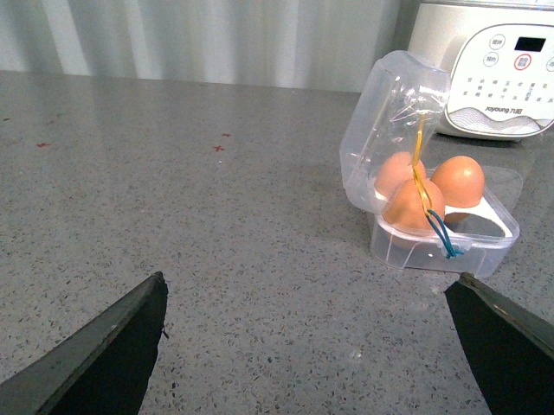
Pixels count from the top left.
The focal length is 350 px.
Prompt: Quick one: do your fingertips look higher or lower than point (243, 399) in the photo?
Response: higher

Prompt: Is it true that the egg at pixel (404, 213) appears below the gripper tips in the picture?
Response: nope

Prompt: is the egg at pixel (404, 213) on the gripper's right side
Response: yep

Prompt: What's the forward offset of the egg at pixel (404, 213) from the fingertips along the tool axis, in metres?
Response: 0.134 metres

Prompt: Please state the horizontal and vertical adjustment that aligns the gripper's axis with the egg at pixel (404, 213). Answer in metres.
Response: right 0.082 metres / down 0.054 metres

